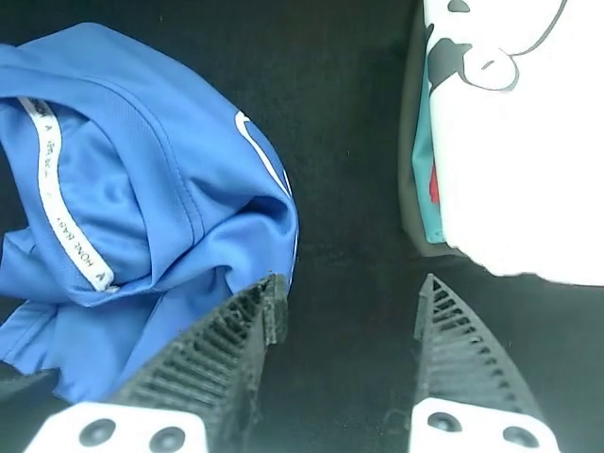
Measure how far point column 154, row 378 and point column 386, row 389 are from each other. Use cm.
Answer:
About 21 centimetres.
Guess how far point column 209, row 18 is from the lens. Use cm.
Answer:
About 27 centimetres.
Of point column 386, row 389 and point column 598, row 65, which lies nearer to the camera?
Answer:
Point column 598, row 65.
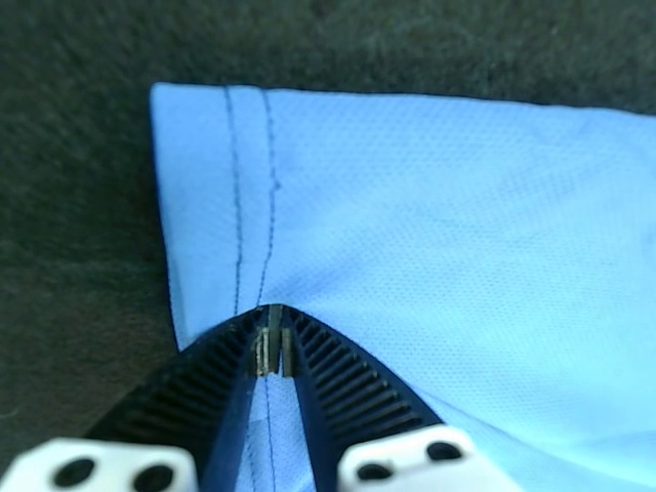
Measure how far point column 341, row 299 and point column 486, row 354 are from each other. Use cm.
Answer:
About 5 centimetres.
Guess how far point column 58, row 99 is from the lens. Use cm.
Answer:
About 10 centimetres.
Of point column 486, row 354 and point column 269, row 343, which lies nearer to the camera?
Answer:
Point column 269, row 343.
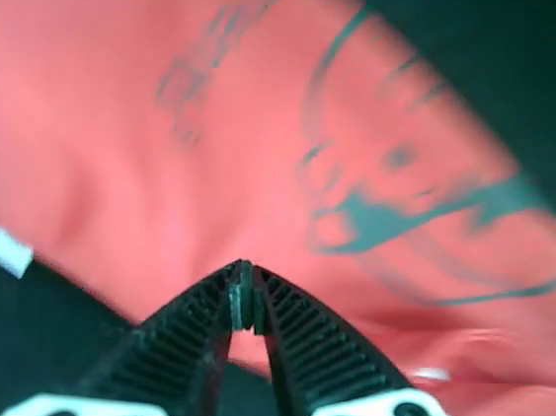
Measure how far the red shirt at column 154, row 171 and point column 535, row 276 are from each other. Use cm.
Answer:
About 17 centimetres.
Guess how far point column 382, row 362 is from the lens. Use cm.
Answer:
About 9 centimetres.
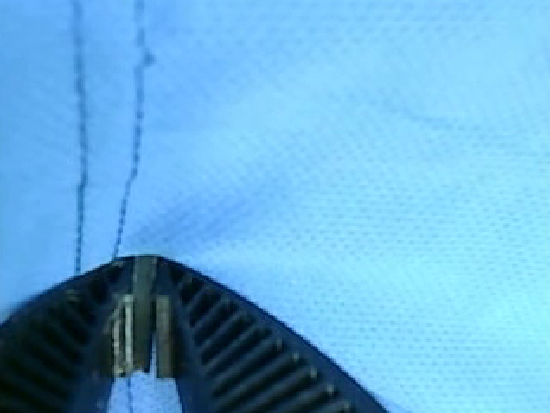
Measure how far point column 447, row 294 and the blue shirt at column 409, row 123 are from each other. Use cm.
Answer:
About 3 centimetres.
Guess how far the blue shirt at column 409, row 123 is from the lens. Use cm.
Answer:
About 12 centimetres.
